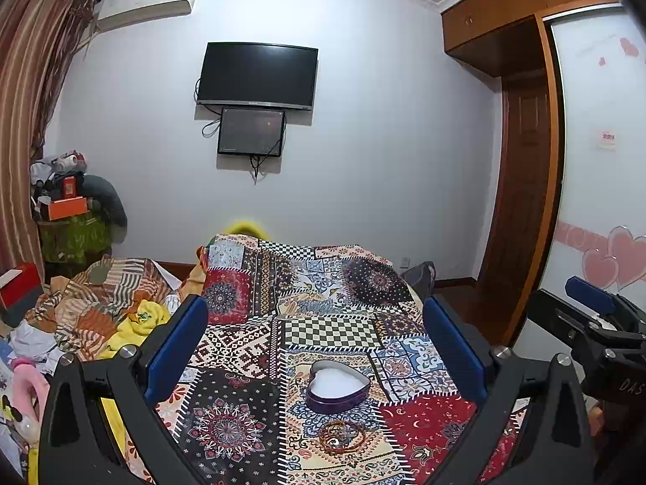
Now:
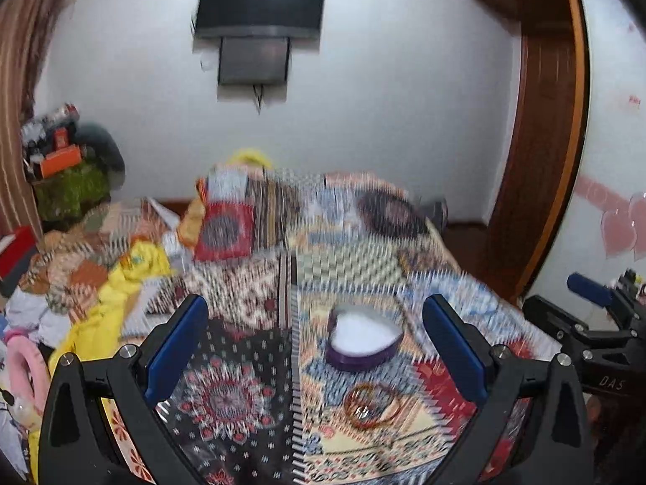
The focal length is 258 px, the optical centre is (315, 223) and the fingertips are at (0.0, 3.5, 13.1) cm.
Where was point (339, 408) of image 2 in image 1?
[315, 438]
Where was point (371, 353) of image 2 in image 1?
[344, 396]
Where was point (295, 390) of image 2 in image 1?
[281, 424]
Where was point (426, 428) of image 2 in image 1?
[384, 453]
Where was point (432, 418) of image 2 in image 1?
[390, 446]
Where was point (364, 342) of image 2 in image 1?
[338, 389]
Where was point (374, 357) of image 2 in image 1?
[346, 399]
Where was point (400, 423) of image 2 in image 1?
[363, 449]
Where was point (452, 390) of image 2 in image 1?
[408, 427]
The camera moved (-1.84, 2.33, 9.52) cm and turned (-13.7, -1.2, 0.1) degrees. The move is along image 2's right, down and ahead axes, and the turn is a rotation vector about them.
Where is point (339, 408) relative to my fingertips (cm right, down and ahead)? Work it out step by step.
In image 1: (315, 438)
Lens distortion: too large to triangulate
Estimated depth ≈ 21.5 cm
Right of the camera ≈ 2.5 cm
Down from the camera ≈ 19.1 cm
Offset = (right, down, depth) − fingertips = (2.5, 19.1, 21.5) − (0.0, 3.5, 13.1) = (2.5, 15.6, 8.4) cm
Would the fingertips close on that exact spot? no
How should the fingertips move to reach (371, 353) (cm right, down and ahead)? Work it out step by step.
In image 1: (344, 396)
Lens distortion: too large to triangulate
Estimated depth ≈ 25.3 cm
Right of the camera ≈ 6.1 cm
Down from the camera ≈ 14.3 cm
Offset = (right, down, depth) − fingertips = (6.1, 14.3, 25.3) − (0.0, 3.5, 13.1) = (6.1, 10.8, 12.2) cm
Would the fingertips close on that exact spot? no
